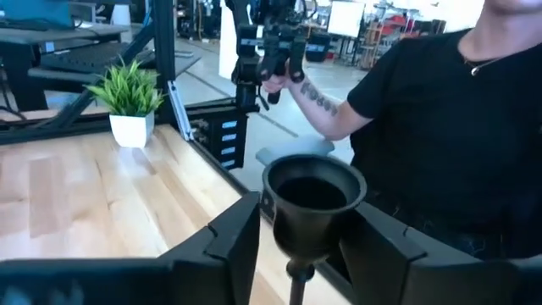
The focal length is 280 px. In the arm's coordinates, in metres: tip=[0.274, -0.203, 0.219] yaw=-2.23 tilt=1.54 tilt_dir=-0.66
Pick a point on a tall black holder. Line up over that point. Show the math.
Tall black holder: at (315, 187)
Where the gripper would land: (298, 202)
Gap right in the image ≈ 0.005 m
Gap up in the image ≈ 0.001 m
Image right, in the arm's axes = (cos(yaw), sin(yaw)) = (cos(-2.23), sin(-2.23)) = (-0.612, -0.790)
Image up, in the arm's axes = (-sin(yaw), cos(yaw)) = (0.790, -0.612)
Move = gap right × image right + gap up × image up = 0.005 × (-0.612, -0.790) + 0.001 × (0.790, -0.612) = (-0.002, -0.005) m
New position = tip + move = (0.274, -0.203) + (-0.002, -0.005) = (0.272, -0.208) m
Distance to move = √((-0.002)² + (-0.005)²) = 0.005 m
Lined up before moving (within 0.02 m)? 0.005 < 0.02, so yes
